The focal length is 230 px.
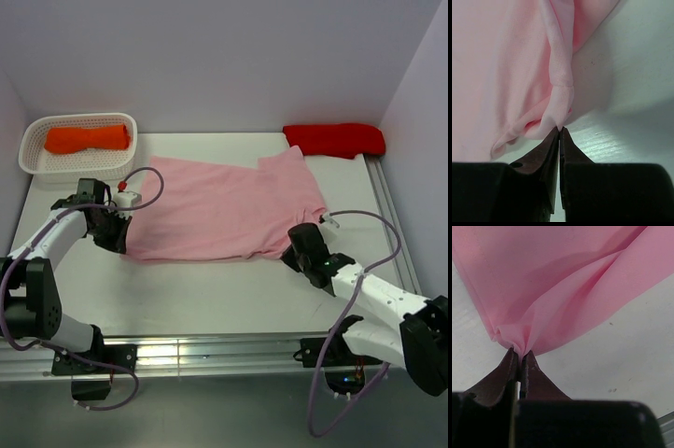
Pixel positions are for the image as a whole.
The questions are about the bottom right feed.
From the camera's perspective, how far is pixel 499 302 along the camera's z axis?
0.176 meters

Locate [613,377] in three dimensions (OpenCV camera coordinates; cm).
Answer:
(5.2, 4.2, 25.1)

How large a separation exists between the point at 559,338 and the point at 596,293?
0.162 ft

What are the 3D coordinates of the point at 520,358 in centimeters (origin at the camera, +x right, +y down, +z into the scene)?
(-2.3, 1.2, 12.3)

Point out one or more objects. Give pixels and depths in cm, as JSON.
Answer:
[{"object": "pink cloth", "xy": [521, 338], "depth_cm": 16.1}]

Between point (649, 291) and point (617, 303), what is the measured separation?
30 mm

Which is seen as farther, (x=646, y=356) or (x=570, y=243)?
(x=646, y=356)

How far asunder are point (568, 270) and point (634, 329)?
9.1 centimetres

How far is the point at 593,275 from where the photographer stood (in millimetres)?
181

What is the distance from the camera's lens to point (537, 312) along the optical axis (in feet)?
0.596

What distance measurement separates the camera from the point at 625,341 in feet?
0.754

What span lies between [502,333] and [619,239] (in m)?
0.113

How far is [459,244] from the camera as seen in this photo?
148 millimetres

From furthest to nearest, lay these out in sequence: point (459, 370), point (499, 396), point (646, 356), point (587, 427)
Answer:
point (646, 356) > point (459, 370) > point (499, 396) > point (587, 427)

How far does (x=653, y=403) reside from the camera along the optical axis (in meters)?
0.289

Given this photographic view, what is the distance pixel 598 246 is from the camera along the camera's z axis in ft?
0.565

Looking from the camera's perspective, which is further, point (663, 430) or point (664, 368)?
point (663, 430)

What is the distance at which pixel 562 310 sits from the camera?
189 mm
